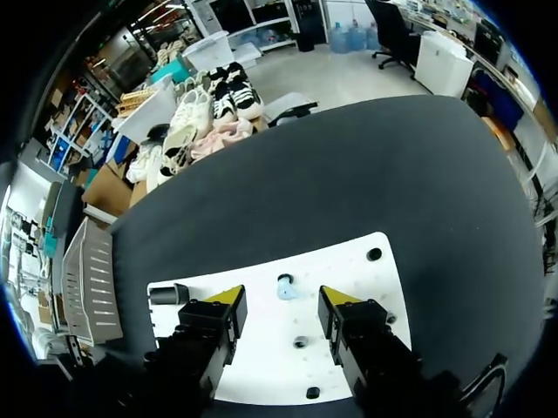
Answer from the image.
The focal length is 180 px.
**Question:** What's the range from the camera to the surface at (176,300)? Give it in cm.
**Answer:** 15.8 centimetres.

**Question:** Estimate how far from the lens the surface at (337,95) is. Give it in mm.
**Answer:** 1304 millimetres.

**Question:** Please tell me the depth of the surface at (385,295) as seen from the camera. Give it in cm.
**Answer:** 13.5 centimetres.

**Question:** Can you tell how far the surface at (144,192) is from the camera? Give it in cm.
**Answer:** 64.3 centimetres.

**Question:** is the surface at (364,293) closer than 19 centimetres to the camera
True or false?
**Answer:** True.

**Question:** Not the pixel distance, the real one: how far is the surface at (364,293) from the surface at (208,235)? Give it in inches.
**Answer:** 7.0 inches.

